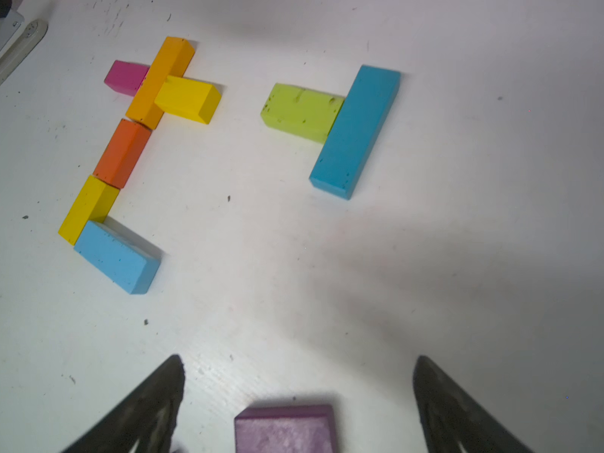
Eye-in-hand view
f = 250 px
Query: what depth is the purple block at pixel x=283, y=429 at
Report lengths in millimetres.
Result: approx. 145 mm
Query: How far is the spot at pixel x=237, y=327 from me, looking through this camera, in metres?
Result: approx. 0.180 m
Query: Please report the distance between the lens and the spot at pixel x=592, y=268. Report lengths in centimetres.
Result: approx. 13.9 cm
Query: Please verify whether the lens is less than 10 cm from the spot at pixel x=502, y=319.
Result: nope
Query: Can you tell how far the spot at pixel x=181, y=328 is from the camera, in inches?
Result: approx. 7.5 in
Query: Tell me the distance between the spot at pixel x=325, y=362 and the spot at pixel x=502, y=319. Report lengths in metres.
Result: approx. 0.101 m
